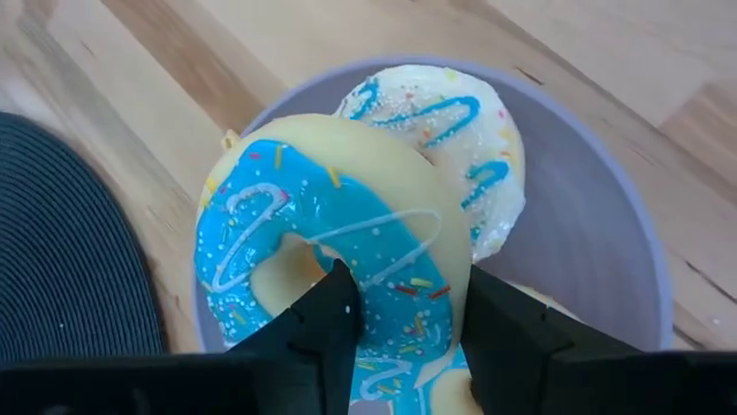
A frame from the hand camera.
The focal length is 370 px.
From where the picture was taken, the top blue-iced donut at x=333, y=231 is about 7.9 centimetres away.
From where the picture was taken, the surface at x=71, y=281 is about 24.0 centimetres away.
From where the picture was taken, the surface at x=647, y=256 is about 11.8 centimetres away.
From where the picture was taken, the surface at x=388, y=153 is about 7.9 centimetres away.
